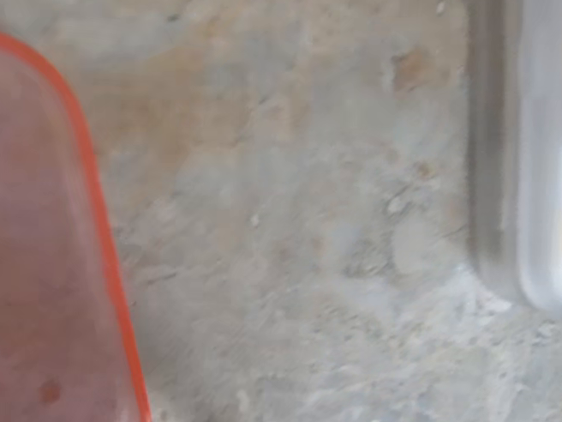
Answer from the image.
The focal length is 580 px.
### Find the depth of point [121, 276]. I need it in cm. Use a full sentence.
Point [121, 276] is at a depth of 8.9 centimeters.

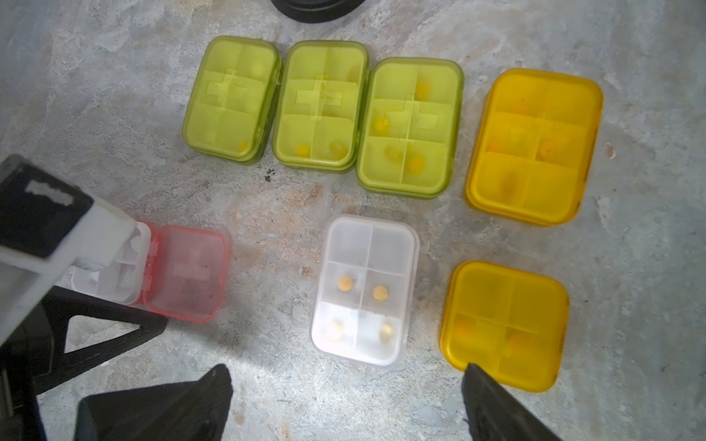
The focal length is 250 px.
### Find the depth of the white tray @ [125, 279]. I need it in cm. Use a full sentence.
The white tray @ [125, 279] is at a depth of 22.5 centimeters.

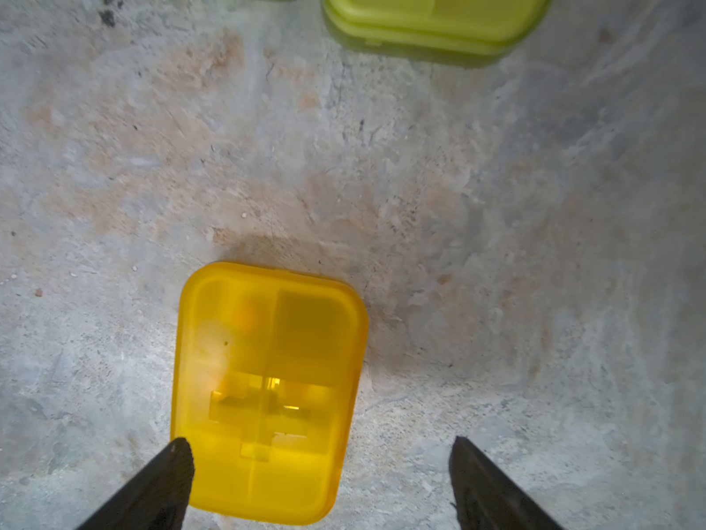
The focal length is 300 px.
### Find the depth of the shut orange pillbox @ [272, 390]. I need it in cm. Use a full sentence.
The shut orange pillbox @ [272, 390] is at a depth of 10.8 centimeters.

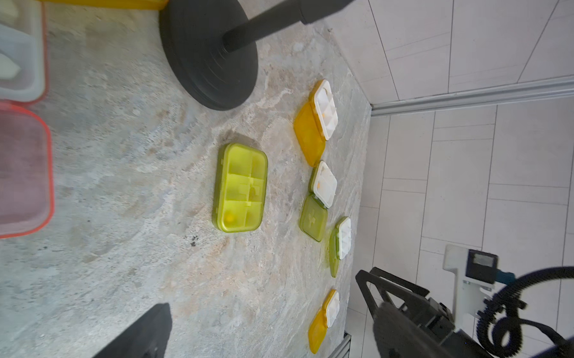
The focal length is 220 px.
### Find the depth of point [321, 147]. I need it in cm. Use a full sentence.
Point [321, 147] is at a depth of 40.9 centimeters.

